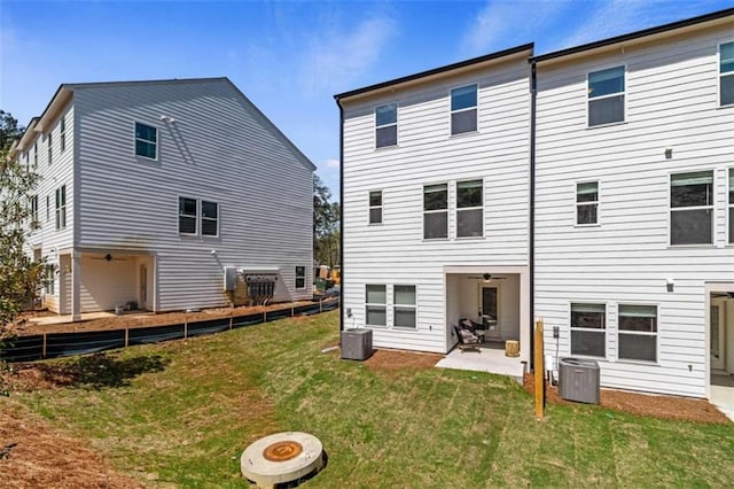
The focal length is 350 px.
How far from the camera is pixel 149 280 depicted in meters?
15.7

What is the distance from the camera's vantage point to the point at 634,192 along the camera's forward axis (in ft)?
27.4

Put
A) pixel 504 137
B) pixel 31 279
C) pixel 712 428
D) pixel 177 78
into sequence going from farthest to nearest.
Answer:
pixel 177 78, pixel 504 137, pixel 31 279, pixel 712 428

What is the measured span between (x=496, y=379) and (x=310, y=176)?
17904 mm

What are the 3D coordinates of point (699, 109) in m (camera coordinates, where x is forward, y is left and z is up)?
(7.90, -7.41, 3.01)

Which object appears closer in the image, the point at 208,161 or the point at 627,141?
the point at 627,141

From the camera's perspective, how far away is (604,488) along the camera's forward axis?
5.32m

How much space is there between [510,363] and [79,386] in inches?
434

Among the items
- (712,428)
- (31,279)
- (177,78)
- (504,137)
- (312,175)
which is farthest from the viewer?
(312,175)

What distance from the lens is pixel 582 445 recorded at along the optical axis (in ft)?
20.5

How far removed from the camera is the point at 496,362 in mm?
9867

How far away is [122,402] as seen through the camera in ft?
26.9

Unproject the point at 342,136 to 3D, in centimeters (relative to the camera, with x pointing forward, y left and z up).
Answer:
(1231, 86, 377)

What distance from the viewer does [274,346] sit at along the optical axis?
12.9m

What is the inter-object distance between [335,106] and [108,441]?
1103 cm

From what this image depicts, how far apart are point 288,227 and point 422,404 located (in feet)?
51.2

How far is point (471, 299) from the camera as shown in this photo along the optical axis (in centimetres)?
1240

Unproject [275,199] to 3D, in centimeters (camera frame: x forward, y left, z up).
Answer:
(2077, 535, 266)

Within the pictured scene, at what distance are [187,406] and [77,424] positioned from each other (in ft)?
6.72

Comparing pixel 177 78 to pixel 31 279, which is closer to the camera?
pixel 31 279

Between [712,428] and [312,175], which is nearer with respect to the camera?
[712,428]

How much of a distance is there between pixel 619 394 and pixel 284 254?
1712 cm

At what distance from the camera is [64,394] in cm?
809
